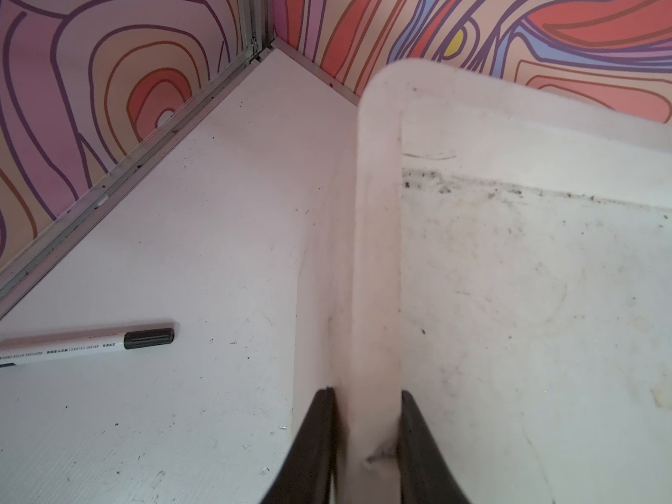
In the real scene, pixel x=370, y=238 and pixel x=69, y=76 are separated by 362 mm, point to point.
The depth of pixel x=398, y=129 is 90 mm.
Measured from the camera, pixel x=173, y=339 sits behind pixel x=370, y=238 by 221 mm.
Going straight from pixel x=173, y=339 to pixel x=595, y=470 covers 333 mm.
